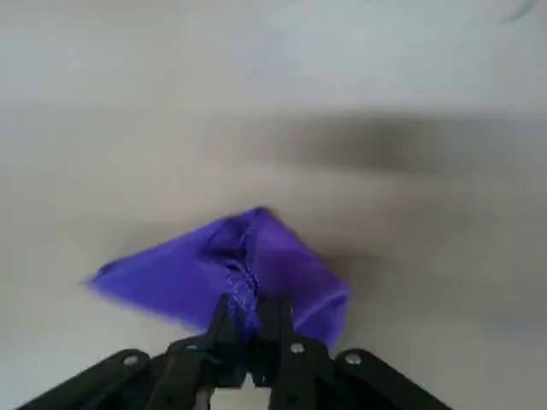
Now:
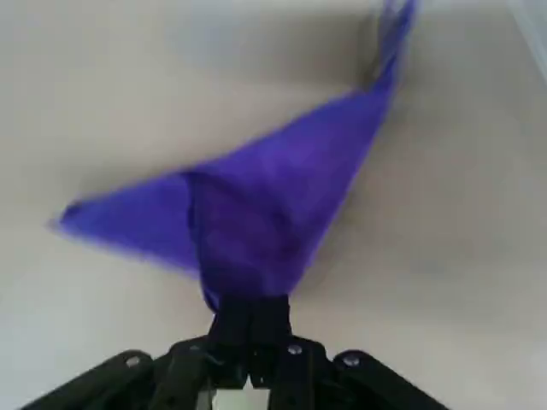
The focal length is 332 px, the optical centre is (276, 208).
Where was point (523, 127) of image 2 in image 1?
out of view
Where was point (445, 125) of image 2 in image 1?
[531, 152]
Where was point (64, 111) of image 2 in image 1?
[124, 135]
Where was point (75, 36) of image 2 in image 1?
[147, 63]
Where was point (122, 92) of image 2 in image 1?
[183, 117]
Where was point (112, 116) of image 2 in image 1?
[169, 141]
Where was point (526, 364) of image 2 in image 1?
out of view
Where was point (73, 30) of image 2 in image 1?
[147, 58]
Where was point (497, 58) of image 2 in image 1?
out of view
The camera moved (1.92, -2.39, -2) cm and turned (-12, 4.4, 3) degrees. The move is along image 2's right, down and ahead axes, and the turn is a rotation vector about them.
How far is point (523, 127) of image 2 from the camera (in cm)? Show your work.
Match in image 1: out of view, so can't triangulate
Depth ≈ 18.3 cm
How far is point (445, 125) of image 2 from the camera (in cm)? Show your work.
Match in image 1: (531, 152)
Lens distortion: small
Without the rotation = (531, 152) rotated by (12, -4.4, -3) degrees = (502, 69)
Shift in x = 502 − 445 = 57 px
Pixels from centre = 502 − 276 = 226 px
Depth = (focal length × move right − pixels from centre × move ahead) ÷ shift = (332 × 1.92 − 226 × (-2)) ÷ 57 = (637.44 − (-452)) ÷ 57 = 1089.44 ÷ 57 = 19.1 cm
